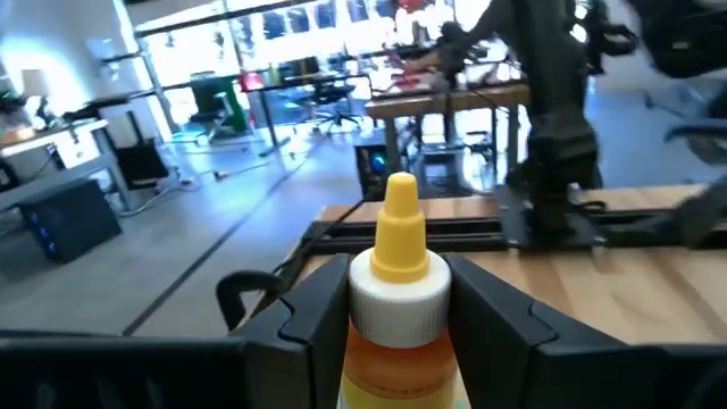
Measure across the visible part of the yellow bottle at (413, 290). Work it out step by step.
Physical span ~ 2.4 cm
Opposite edges: (351, 290), (448, 290)
Apparent span = 448 - 351 = 97 px
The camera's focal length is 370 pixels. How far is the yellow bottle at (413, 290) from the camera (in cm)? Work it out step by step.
Distance from the camera = focal length * physical span / apparent span = 370 * 2.4 / 97 = 9.2 cm
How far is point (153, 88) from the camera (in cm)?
423.8
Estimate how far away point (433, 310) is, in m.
0.09
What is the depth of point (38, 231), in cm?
237.4
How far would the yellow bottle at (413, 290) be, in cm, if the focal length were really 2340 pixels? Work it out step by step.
Distance from the camera = focal length * physical span / apparent span = 2340 * 2.4 / 97 = 57.9 cm
